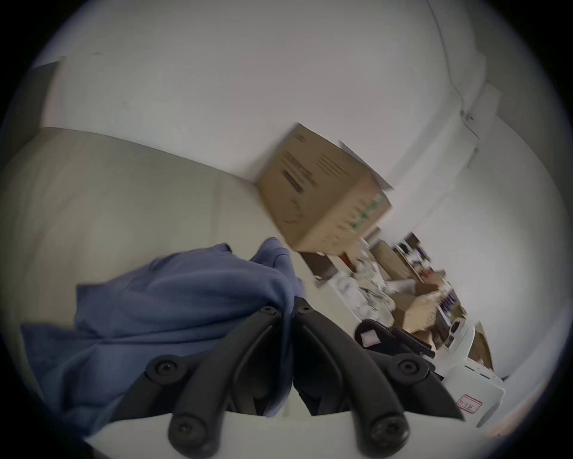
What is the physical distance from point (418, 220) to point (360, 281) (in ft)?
6.73

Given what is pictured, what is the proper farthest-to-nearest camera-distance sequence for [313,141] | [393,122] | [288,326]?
[393,122] → [313,141] → [288,326]

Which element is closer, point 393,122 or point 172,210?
point 172,210

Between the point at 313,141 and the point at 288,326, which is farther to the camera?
the point at 313,141

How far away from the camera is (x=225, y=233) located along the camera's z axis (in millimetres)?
582

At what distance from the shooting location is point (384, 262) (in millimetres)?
1422

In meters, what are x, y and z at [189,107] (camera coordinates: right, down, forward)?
(-0.467, -0.591, 0.588)

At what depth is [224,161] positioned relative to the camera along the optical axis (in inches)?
35.86

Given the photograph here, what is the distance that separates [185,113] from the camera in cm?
60.0

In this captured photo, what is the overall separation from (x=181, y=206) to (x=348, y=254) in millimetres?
1082

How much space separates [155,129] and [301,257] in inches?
38.27

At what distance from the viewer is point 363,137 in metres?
1.20

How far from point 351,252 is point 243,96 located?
1239mm

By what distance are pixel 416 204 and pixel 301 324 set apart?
290.1 cm

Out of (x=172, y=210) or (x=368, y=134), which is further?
(x=368, y=134)

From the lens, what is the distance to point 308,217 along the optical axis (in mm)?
767

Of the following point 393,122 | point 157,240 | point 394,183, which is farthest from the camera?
point 394,183

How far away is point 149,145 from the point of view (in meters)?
0.60

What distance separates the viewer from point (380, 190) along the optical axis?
73.5 centimetres

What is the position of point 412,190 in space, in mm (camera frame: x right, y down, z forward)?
(1882, -598, 2038)

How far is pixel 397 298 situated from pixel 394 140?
4.947 ft

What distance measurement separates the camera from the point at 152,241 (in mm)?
357

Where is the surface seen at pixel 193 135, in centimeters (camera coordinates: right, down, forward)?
(-48.1, -49.2, 70.6)
